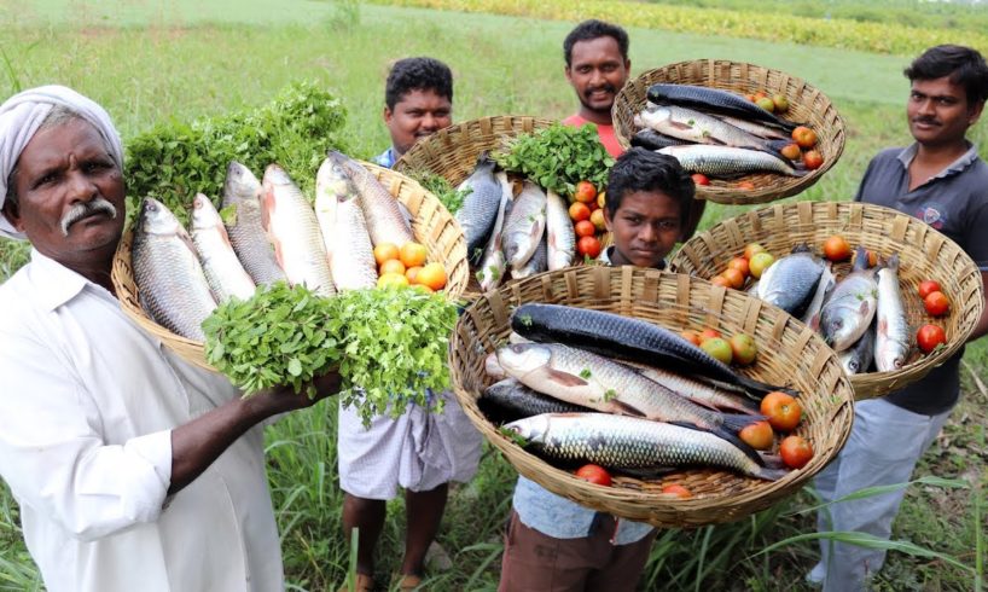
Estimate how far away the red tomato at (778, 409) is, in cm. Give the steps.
Opposite edges: (760, 411), (802, 411)
True span ≈ 13.3 cm
Apparent span = 802 - 760 = 42 px
Focal length ≈ 810 px
Depth = focal length · true span / apparent span = 810 · 13.3 / 42 = 256.5 cm
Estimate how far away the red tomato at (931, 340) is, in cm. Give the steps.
Opposite edges: (928, 323), (928, 353)
True span ≈ 11.0 cm
Apparent span = 353 - 323 = 30 px
Depth = focal length · true span / apparent span = 810 · 11.0 / 30 = 297.0 cm
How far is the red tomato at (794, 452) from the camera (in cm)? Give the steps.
Opposite edges: (778, 452), (813, 452)
True span ≈ 10.2 cm
Apparent span = 813 - 778 = 35 px
Depth = focal length · true span / apparent span = 810 · 10.2 / 35 = 236.1 cm
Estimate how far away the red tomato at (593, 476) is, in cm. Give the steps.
Opposite edges: (576, 471), (612, 482)
True span ≈ 10.9 cm
Apparent span = √((612 - 576)² + (482 - 471)²) = 38 px
Depth = focal length · true span / apparent span = 810 · 10.9 / 38 = 232.3 cm
